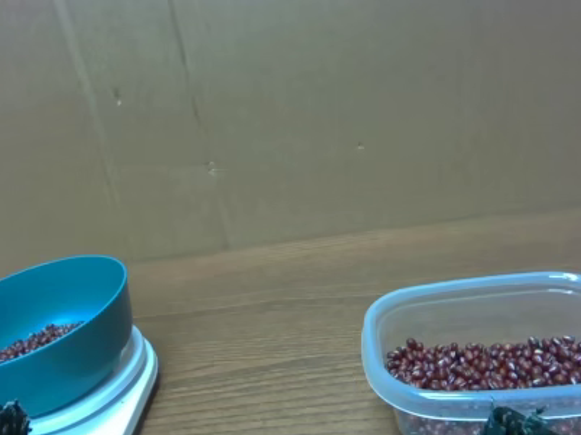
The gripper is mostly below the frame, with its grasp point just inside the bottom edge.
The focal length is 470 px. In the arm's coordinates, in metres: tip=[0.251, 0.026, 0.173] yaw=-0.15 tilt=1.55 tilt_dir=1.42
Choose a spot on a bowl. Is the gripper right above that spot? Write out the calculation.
Bowl: pixel (65, 291)
Spot straight below the gripper: below the image
Gap right in the image ≈ -0.210 m
Gap up in the image ≈ 0.320 m
Image right, in the arm's axes = (cos(yaw), sin(yaw)) = (cos(-0.15), sin(-0.15)) = (0.989, -0.149)
Image up, in the arm's axes = (-sin(yaw), cos(yaw)) = (0.149, 0.989)
Move = gap right · image right + gap up · image up = -0.210 · (0.989, -0.149) + 0.320 · (0.149, 0.989) = (-0.160, 0.348) m
New position = tip + move = (0.251, 0.026) + (-0.160, 0.348) = (0.091, 0.374) m
Distance to move = √((-0.160)² + 0.348²) = 0.383 m
Lined up (within 0.02 m)? 0.383 ≥ 0.02, so no
